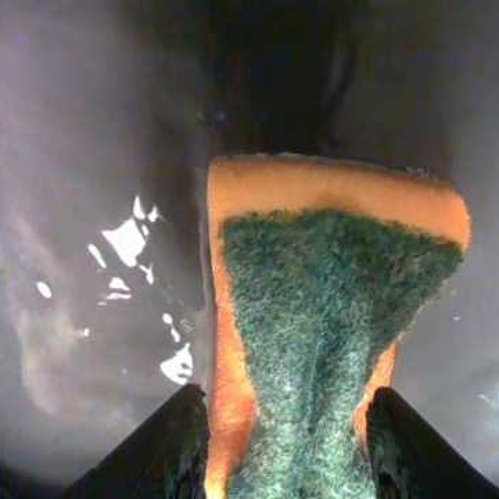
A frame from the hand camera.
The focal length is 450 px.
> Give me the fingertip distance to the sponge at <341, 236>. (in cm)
About 4 cm from the sponge at <341, 236>.
